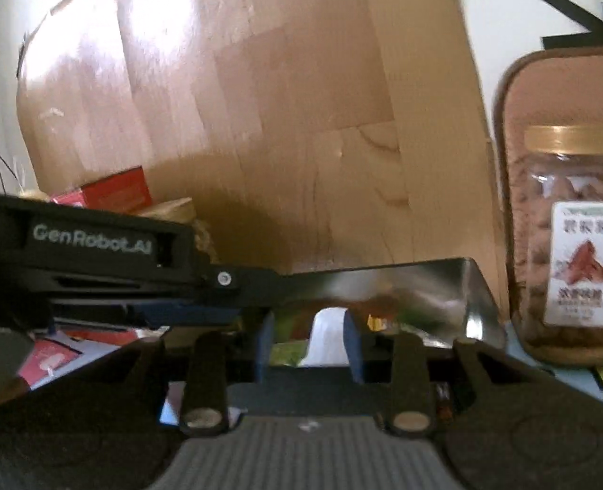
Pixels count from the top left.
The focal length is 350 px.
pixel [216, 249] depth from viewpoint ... 433 mm.
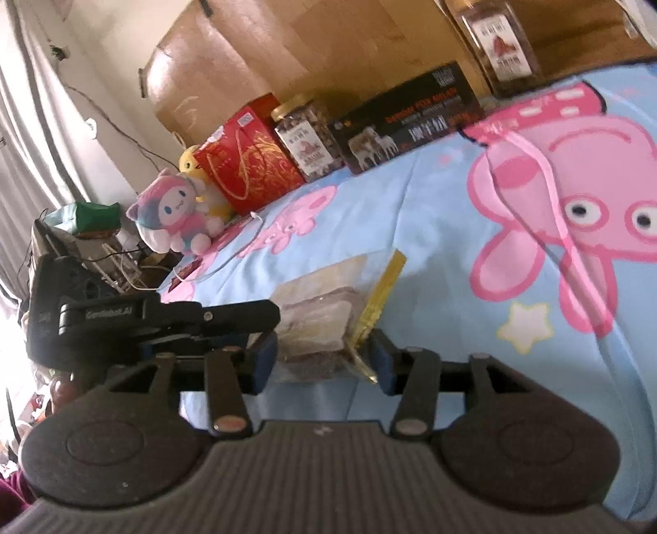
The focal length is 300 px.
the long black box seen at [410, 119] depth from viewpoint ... 333 mm.
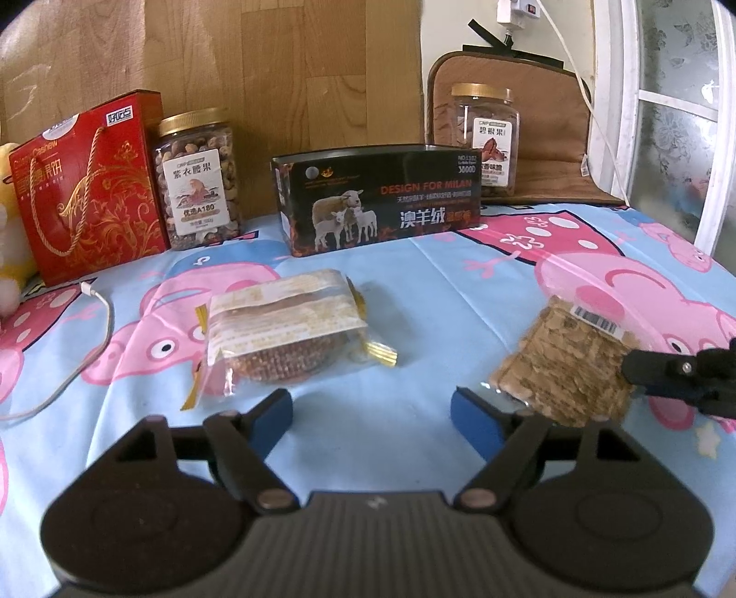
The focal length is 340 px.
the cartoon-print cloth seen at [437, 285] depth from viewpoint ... 239 mm.
